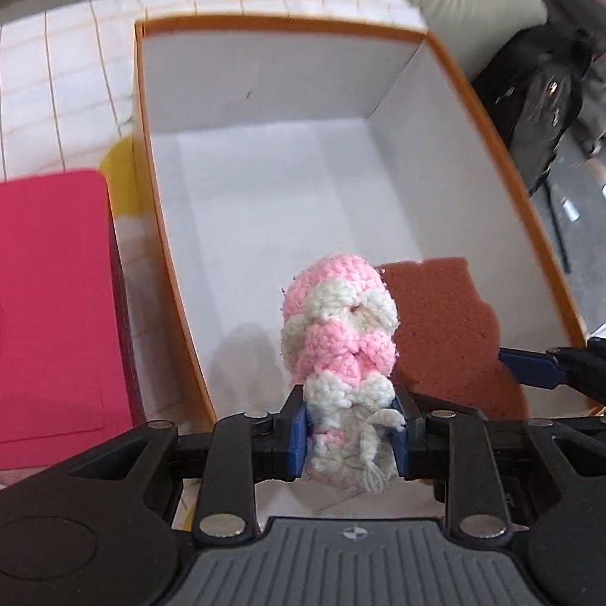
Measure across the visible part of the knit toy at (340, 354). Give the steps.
Actual size ≈ 7.6 cm
Endpoints: (337, 255), (345, 488)
Apparent size = √((345 - 337)² + (488 - 255)²) = 233 px
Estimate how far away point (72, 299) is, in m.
0.14
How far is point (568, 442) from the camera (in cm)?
8.5
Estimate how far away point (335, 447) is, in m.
0.12
